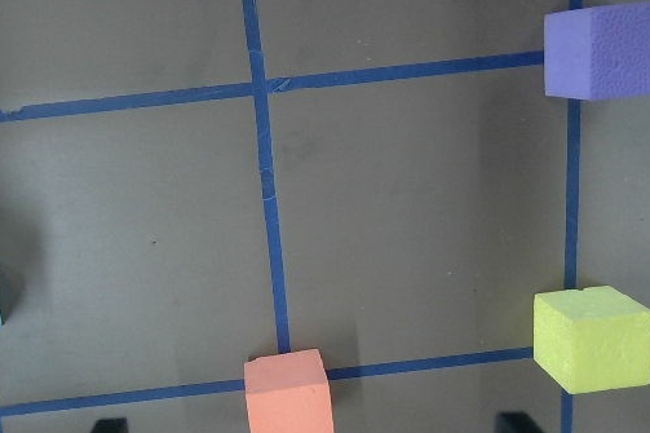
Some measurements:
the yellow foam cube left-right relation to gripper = right
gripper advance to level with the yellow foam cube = 26.8cm
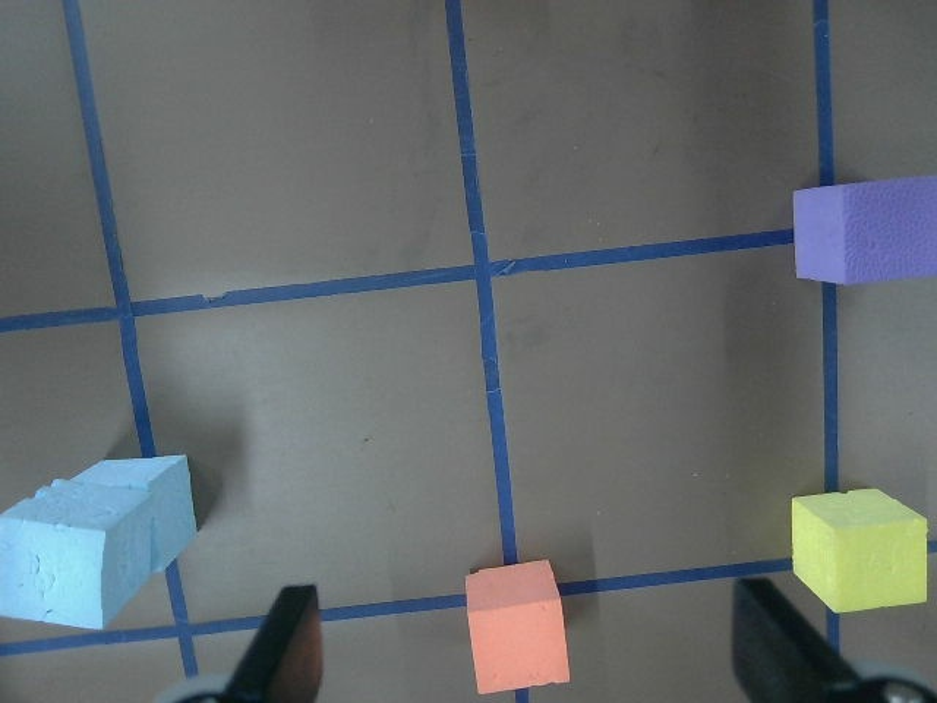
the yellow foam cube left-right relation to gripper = right
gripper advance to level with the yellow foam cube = 26.6cm
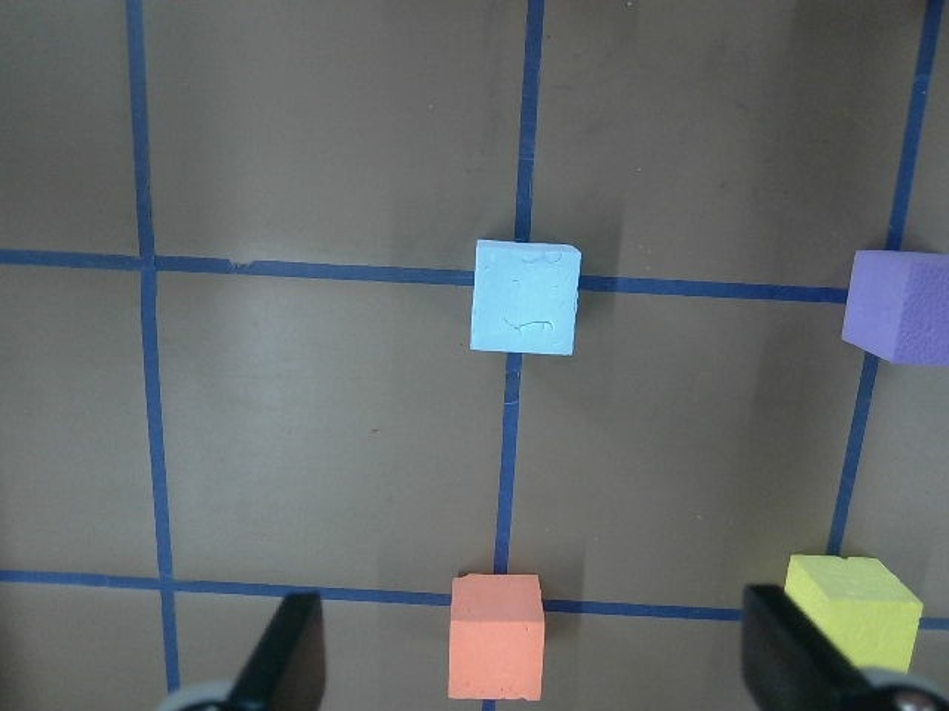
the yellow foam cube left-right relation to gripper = right
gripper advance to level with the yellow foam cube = 26.3cm
